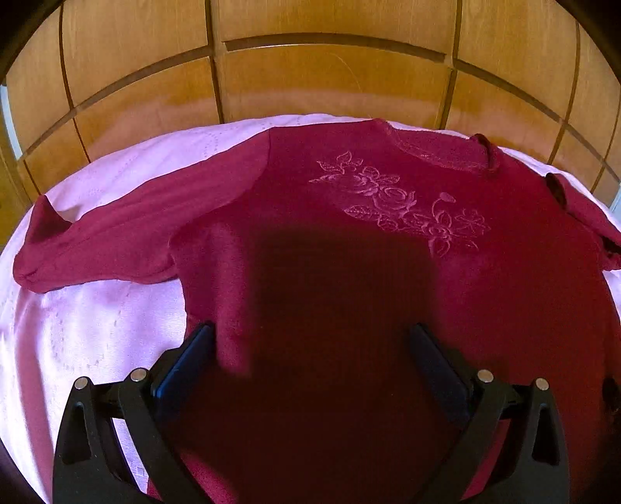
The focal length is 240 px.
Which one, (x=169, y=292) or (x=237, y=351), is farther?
(x=169, y=292)

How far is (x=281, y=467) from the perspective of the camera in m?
0.070

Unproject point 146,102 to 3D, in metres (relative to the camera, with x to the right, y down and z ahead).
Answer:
(-0.322, -0.310, 0.300)

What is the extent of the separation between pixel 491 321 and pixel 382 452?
99 mm

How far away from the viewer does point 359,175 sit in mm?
180

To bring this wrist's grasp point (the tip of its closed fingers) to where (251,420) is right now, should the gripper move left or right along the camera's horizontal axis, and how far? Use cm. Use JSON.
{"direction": "left", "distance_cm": 2.6}

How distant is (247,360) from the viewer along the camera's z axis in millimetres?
100

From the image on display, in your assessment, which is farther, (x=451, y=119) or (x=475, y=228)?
(x=451, y=119)

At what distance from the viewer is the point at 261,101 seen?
1.125 feet

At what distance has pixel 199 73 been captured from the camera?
0.283 meters

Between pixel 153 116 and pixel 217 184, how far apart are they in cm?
36.1

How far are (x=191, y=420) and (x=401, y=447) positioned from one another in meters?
0.092

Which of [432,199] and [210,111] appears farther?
[210,111]

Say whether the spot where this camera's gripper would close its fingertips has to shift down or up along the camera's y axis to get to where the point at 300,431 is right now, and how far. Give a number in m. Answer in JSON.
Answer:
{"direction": "down", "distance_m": 0.036}

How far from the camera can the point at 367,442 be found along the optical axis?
7.9cm

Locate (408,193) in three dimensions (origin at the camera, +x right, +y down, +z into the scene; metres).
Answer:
(0.075, -0.053, 0.170)

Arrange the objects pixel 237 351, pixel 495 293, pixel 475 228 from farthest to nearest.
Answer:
pixel 475 228 → pixel 495 293 → pixel 237 351

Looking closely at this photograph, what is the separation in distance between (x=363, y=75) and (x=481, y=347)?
41.3cm

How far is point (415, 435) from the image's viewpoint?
0.255 ft

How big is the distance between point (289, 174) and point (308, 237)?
72 mm

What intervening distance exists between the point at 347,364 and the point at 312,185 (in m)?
0.126

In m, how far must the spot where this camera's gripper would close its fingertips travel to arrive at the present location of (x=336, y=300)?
0.024

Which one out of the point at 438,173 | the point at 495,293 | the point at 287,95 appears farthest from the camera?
the point at 287,95

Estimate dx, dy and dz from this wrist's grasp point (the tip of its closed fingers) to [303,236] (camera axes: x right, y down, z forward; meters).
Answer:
(-0.005, -0.050, 0.006)

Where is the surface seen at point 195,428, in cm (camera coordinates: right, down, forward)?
(-5.1, 7.3, 7.7)

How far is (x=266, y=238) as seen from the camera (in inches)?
5.21

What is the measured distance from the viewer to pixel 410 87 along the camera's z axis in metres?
0.311
